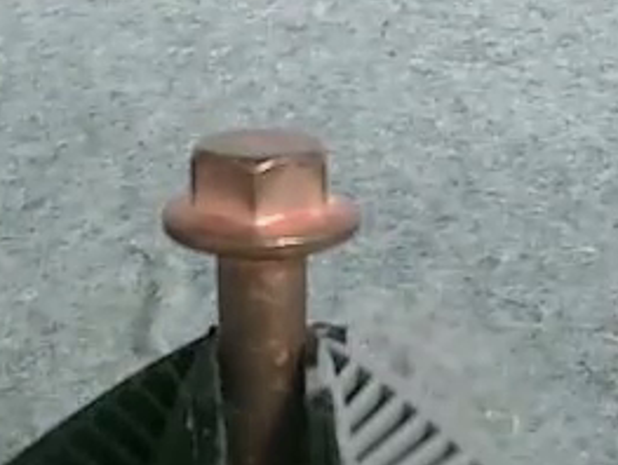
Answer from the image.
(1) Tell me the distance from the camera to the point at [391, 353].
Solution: Maybe 10.7 inches.
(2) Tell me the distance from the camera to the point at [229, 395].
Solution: Maybe 5.0 inches.
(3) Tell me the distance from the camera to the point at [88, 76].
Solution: Maybe 15.5 inches.
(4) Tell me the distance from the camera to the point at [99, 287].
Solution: Maybe 11.8 inches.
